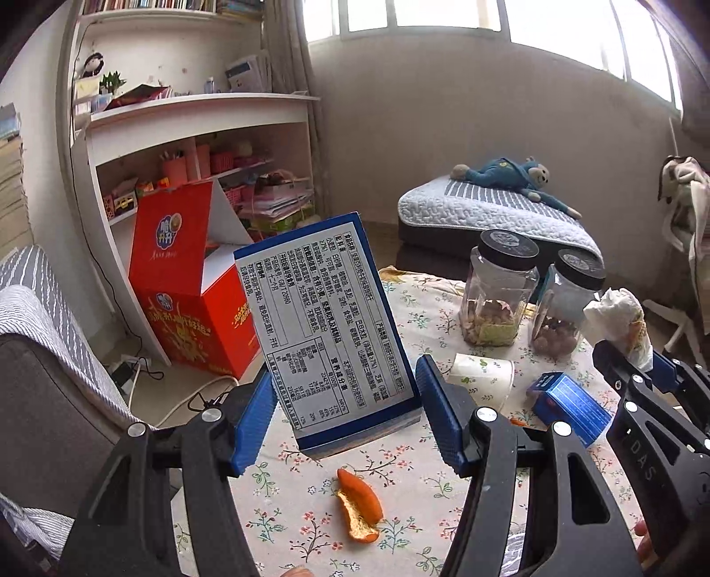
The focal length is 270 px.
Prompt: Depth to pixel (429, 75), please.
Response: Judging by eye, pixel (429, 75) is 0.853 m from the camera.

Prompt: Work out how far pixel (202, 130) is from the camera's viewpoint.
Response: The distance between the camera and pixel (202, 130) comes out to 0.614 m.

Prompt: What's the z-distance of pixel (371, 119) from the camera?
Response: Measured from the camera, pixel (371, 119) is 1.072 m away.

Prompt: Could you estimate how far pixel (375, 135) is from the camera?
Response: Looking through the camera, pixel (375, 135) is about 1.107 m away.

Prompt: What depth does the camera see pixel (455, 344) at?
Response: Measured from the camera, pixel (455, 344) is 0.401 m away.

